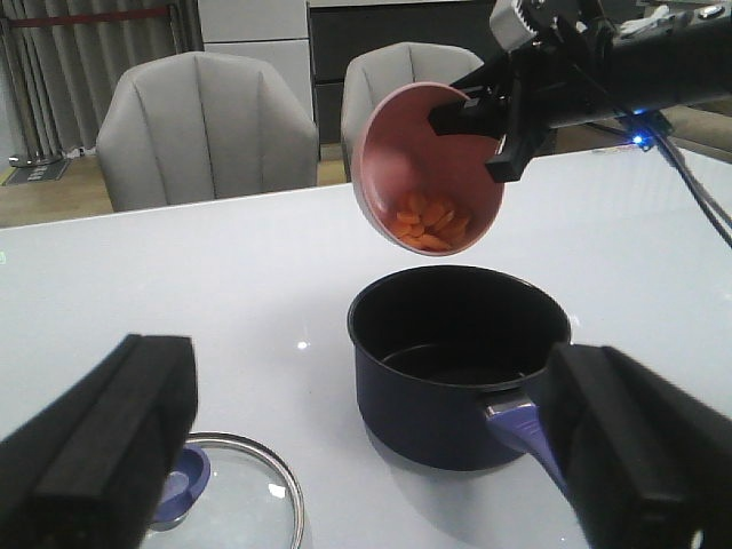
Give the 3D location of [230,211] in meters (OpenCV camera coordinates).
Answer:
(-0.213, -0.063, 0.884)

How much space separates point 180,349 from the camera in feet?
0.315

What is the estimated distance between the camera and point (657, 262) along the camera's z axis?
2.286 feet

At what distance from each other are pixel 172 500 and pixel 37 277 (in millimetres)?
481

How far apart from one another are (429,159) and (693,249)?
0.445 m

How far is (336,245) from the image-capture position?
0.766 meters

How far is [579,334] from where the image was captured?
562mm

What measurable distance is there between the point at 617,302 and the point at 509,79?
1.066 feet

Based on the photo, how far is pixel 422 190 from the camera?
488 mm

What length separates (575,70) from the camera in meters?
0.361

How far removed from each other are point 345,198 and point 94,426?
2.773 ft

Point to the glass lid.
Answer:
(233,496)

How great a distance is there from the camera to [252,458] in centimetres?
43.5

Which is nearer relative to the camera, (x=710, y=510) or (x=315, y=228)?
(x=710, y=510)

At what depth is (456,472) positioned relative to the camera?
1.371 feet

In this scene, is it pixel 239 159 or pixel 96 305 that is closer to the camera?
pixel 96 305

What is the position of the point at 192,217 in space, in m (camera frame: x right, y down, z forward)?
(-0.265, -0.051, 0.859)

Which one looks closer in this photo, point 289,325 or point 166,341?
point 166,341
